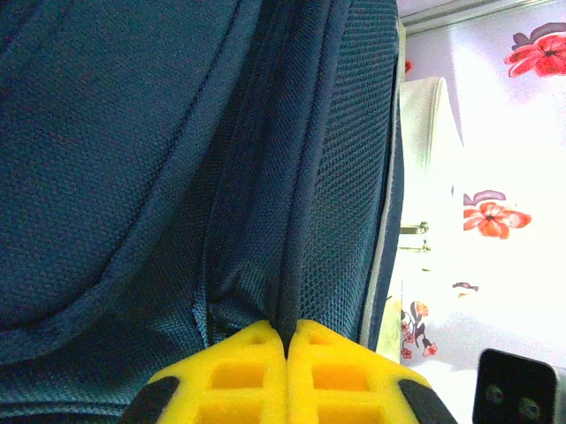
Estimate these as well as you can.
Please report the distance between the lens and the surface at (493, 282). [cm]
~59.1 centimetres.
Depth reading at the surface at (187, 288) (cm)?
~9.9 centimetres.
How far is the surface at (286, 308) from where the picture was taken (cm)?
~8.1 centimetres.
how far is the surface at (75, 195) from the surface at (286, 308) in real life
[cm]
~5.2 centimetres.
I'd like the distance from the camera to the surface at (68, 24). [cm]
~7.3 centimetres.
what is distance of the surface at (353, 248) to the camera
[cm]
~10.3 centimetres.
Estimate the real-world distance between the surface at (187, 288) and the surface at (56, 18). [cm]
~7.1 centimetres.
